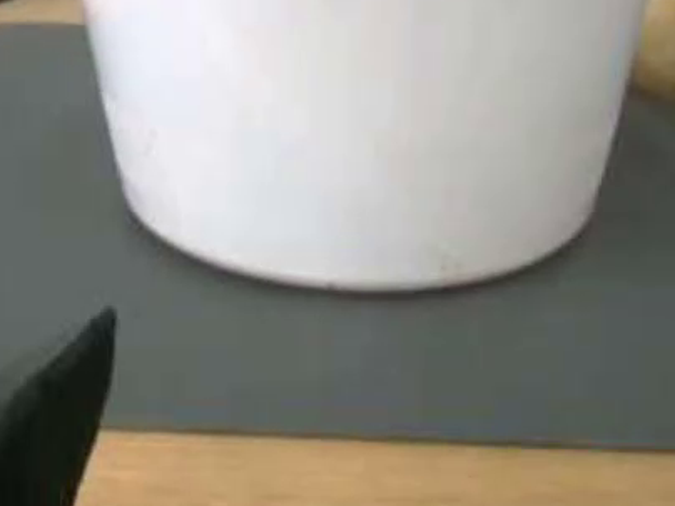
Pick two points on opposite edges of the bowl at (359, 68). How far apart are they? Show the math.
Actual size ≈ 18.6 cm
Opposite edges: (92, 55), (627, 82)
Apparent size = sqrt((627 - 92)^2 + (82 - 55)^2) = 536 px
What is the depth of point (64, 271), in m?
0.286
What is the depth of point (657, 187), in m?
0.365
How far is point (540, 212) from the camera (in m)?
0.285
